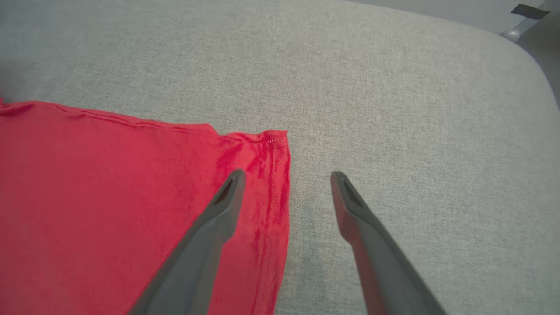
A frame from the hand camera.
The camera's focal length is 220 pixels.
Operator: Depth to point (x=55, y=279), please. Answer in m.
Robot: Approximately 0.149 metres.
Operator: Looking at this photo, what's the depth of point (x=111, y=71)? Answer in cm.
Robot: 20.1 centimetres or so.
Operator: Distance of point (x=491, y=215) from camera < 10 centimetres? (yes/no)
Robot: no
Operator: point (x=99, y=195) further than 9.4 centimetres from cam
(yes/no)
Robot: yes
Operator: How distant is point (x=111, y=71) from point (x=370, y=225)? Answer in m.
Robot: The distance is about 0.255 metres.
